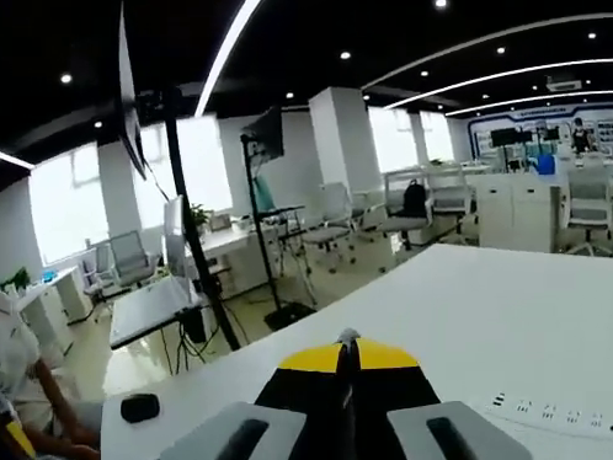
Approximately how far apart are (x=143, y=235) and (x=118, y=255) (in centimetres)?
122.4

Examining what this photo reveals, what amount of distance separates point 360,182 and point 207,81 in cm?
287.8

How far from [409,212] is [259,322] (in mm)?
1810

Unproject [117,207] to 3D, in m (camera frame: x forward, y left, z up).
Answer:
(3.646, 3.312, 0.367)

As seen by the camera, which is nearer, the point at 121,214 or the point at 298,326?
the point at 298,326

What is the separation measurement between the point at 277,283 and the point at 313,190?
254.9 cm

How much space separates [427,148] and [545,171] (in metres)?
3.09

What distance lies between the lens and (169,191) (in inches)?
158.22

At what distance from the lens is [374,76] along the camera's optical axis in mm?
3878

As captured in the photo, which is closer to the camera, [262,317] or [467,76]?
[262,317]

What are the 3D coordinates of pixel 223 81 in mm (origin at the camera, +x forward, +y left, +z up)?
(3474, 1373, 2289)

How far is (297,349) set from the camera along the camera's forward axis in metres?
0.52

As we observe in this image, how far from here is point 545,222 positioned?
1.58m

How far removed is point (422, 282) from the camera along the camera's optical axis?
0.67m

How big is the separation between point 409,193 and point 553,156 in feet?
6.04

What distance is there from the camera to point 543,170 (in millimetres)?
1990

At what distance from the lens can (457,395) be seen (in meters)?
0.28

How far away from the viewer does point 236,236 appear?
218.8 centimetres

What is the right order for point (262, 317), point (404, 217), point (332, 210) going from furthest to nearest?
1. point (332, 210)
2. point (404, 217)
3. point (262, 317)

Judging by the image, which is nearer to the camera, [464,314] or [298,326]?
[464,314]

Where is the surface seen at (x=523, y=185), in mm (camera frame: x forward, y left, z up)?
(1721, -1934, 407)

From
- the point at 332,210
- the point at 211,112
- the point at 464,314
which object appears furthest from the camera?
the point at 211,112

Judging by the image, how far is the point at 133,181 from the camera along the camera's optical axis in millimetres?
3761
